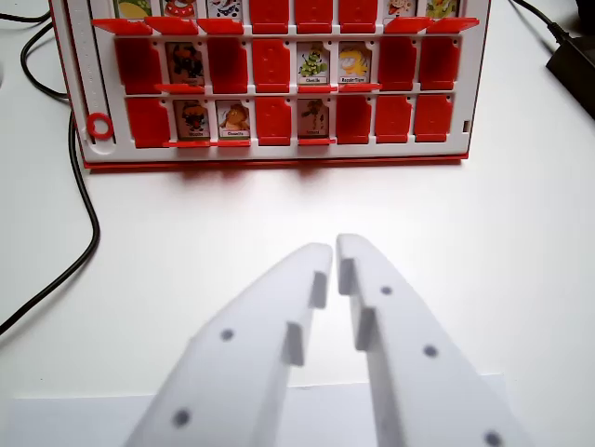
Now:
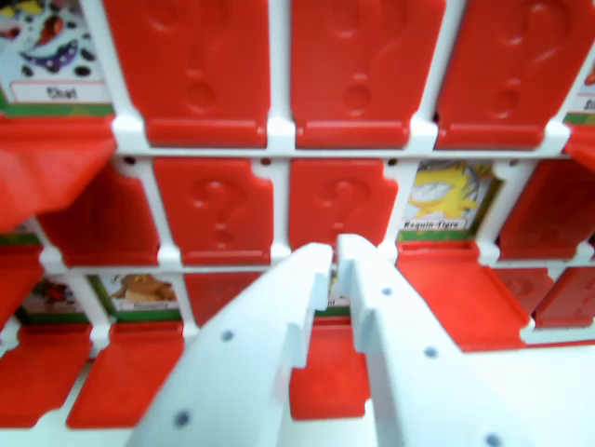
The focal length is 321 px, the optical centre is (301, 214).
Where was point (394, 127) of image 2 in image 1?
[326, 24]
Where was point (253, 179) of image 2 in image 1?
[283, 47]
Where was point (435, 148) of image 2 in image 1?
[340, 33]
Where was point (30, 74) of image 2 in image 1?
[219, 15]
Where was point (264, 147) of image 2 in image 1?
[287, 33]
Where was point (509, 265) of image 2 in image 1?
[387, 94]
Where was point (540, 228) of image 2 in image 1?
[392, 72]
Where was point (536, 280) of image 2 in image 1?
[403, 104]
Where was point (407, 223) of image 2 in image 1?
[343, 79]
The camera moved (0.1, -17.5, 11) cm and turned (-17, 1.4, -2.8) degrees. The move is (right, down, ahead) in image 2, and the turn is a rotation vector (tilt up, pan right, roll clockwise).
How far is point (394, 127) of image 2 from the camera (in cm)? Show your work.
Match in image 1: (326, 24)
Lens distortion: small
With the camera's turn undone = (326, 24) rotated by (17, -1.4, 2.8) degrees = (338, -135)
Shift in y = -135 - 127 = -262 px
Pixels from centre = -135 - 214 = -349 px
Depth = (focal length * move down - pixels from centre * move ahead) / shift = (321 * (-17.5) - (-349) * 11) / (-262) = (-5617.5 - (-3839)) / (-262) = -1778.5 / (-262) = 6.8 cm
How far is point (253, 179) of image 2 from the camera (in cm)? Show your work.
Match in image 1: (283, 47)
Lens distortion: small
With the camera's turn undone = (283, 47) rotated by (17, -1.4, 2.8) degrees = (283, -103)
Shift in y = -103 - 179 = -282 px
Pixels from centre = -103 - 214 = -317 px
Depth = (focal length * move down - pixels from centre * move ahead) / shift = (321 * (-17.5) - (-317) * 11) / (-282) = (-5617.5 - (-3487)) / (-282) = -2130.5 / (-282) = 7.6 cm
